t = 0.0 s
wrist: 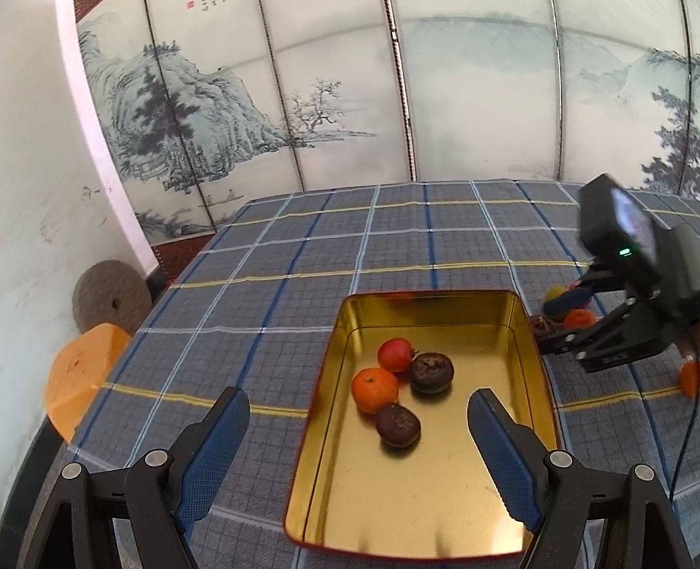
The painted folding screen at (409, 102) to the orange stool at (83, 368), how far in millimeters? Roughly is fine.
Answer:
1176 millimetres
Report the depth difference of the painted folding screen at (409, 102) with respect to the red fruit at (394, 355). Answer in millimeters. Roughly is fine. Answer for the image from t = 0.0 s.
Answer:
564 millimetres
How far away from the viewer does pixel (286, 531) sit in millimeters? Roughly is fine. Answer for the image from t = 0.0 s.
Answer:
153 millimetres
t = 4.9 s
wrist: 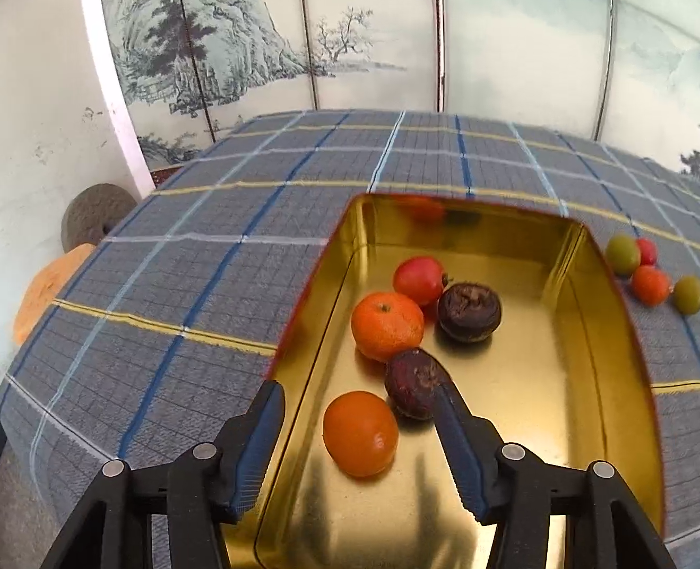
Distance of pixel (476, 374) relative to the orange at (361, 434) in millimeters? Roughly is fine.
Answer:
82 millimetres
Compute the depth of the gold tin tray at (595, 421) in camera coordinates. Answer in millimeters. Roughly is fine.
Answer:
135 millimetres
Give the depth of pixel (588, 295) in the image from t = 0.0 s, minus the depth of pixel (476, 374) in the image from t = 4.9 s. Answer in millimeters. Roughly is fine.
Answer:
67 millimetres
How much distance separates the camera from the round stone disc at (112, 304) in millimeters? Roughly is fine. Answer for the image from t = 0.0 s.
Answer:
1290 millimetres
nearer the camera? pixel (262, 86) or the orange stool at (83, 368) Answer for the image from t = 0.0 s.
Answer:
The orange stool at (83, 368)
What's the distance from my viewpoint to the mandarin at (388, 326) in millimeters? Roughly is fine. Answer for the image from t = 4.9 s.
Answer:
165 millimetres
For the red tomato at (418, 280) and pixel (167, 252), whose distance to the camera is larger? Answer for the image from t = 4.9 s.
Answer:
Pixel (167, 252)
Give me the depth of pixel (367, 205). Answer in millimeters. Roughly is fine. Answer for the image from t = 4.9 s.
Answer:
227 millimetres
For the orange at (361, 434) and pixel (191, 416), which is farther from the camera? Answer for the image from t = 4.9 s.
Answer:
Pixel (191, 416)
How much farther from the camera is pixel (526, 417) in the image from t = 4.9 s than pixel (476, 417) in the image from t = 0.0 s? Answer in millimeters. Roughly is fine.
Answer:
46 millimetres
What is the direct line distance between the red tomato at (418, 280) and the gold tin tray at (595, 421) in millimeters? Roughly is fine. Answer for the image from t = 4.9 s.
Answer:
140 millimetres
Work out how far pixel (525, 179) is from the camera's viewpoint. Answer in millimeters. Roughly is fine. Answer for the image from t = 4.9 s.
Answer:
339 millimetres
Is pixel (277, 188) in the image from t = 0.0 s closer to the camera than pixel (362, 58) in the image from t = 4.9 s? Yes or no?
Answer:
No
